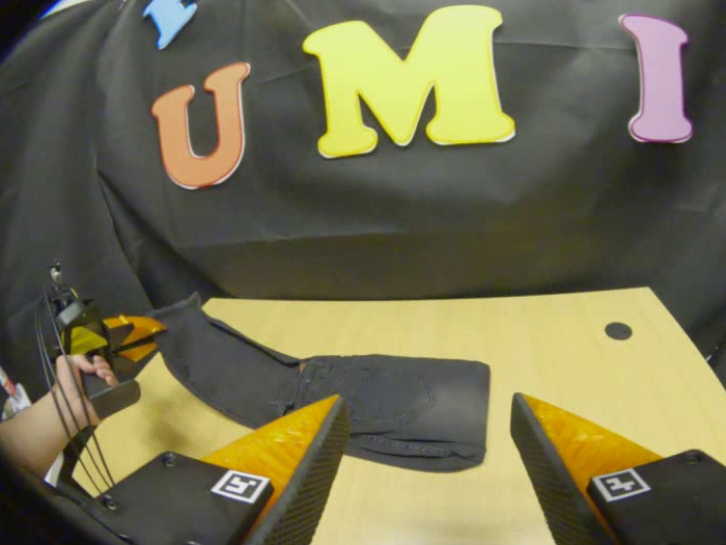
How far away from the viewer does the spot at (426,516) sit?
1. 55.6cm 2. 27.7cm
2
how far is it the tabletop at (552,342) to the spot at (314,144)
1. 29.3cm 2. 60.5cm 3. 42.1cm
2
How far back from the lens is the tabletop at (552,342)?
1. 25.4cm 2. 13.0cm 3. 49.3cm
3
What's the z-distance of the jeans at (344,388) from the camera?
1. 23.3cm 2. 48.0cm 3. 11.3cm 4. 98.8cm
2
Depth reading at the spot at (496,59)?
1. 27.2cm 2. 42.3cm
2
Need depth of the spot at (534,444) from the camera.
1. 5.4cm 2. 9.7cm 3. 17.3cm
2
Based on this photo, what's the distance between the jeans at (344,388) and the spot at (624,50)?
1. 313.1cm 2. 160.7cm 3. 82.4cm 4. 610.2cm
3
